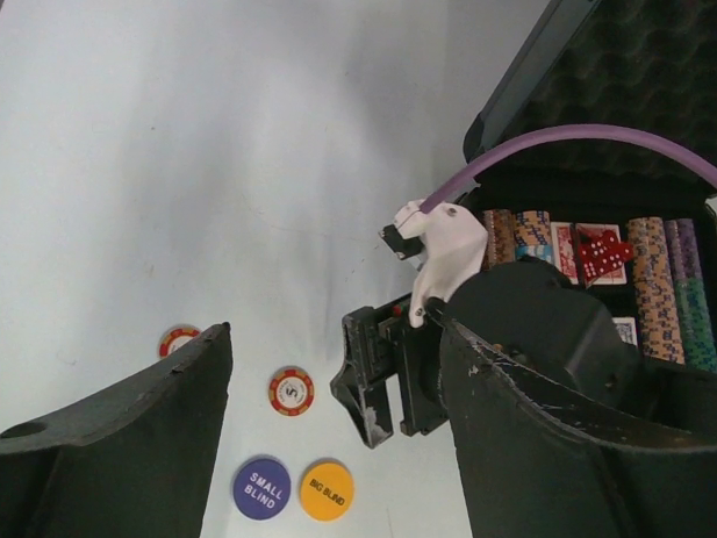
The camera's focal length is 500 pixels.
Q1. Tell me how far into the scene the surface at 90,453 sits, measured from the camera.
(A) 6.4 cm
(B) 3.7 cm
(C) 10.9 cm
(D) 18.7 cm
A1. (A) 6.4 cm

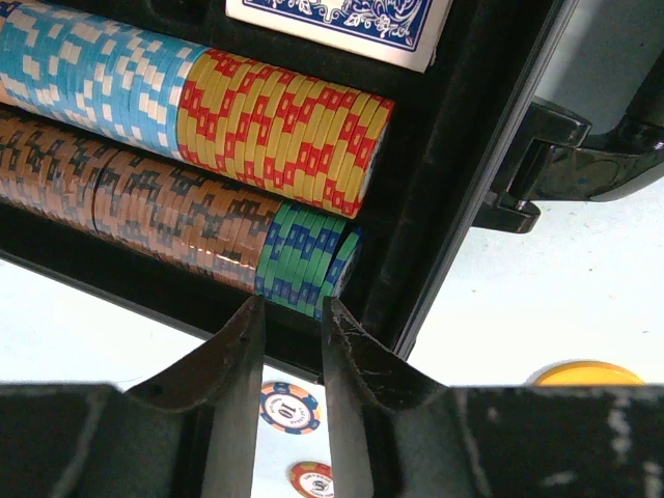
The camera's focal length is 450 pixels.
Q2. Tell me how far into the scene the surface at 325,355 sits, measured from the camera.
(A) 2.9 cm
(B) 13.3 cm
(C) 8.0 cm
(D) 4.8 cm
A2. (B) 13.3 cm

